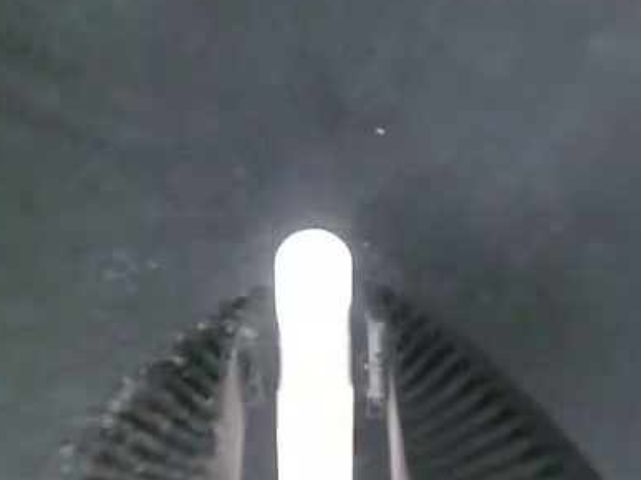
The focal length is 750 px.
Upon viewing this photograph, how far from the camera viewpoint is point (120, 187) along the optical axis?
128mm

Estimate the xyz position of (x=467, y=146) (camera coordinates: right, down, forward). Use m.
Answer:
(0.025, -0.016, 0.126)

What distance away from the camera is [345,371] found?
0.13m

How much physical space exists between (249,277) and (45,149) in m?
0.04

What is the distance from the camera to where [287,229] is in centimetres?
13.1

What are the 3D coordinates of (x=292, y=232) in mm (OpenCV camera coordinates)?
(-5, -1, 131)

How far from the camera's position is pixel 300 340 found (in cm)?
12.5

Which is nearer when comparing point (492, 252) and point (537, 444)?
point (537, 444)

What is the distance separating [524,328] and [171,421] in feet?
0.23

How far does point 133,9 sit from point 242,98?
2.1cm

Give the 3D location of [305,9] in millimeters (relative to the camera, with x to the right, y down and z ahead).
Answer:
(-2, -36, 117)

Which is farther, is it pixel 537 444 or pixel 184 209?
pixel 184 209

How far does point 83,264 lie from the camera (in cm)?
13.3

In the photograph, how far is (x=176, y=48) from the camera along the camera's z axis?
11.9 cm

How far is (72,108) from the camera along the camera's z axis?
12.3cm

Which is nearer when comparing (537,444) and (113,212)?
(537,444)

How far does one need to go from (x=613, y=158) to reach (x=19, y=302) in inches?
4.19

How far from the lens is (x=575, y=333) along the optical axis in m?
0.14

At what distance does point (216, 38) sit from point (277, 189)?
0.087ft

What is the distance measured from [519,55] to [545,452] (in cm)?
6.3

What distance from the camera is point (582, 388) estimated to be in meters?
0.15
